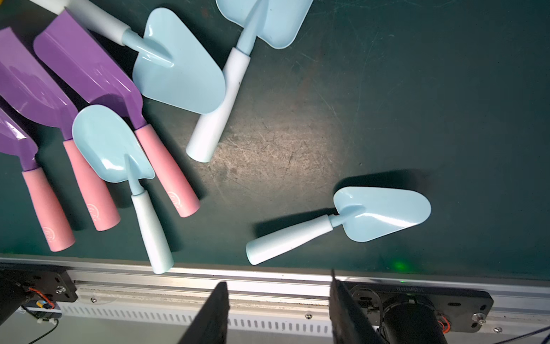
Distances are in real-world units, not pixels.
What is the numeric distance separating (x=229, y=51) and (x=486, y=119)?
23.8cm

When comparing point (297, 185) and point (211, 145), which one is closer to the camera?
point (211, 145)

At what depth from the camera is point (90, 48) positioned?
7.84 inches

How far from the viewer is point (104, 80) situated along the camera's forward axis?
0.217 meters

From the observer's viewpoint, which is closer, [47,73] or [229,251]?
[47,73]

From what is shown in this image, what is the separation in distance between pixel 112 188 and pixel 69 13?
0.177m

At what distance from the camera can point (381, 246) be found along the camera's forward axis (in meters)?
0.292

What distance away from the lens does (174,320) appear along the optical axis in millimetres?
406

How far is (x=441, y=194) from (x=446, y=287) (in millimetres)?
137

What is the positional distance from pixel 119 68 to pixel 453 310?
469 millimetres

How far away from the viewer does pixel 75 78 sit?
0.714ft

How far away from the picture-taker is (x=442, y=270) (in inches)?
11.84

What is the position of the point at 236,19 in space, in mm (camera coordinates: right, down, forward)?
(-32, -117, 193)

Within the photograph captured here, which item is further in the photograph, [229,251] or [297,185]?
[229,251]

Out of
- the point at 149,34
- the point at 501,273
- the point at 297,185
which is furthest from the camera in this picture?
the point at 501,273

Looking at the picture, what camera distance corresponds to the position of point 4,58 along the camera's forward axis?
209mm

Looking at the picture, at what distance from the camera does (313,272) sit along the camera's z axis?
32.4 centimetres

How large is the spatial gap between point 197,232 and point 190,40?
0.696 feet

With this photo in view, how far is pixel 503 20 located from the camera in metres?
0.180

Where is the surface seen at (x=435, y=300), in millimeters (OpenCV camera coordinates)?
(212, 157, 319)

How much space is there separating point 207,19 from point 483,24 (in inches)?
8.67

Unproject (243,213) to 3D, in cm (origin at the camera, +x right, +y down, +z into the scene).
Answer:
(-3.8, 4.6, 28.9)

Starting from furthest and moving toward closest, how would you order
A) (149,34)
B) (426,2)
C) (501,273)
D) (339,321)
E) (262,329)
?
(262,329) → (501,273) → (149,34) → (426,2) → (339,321)
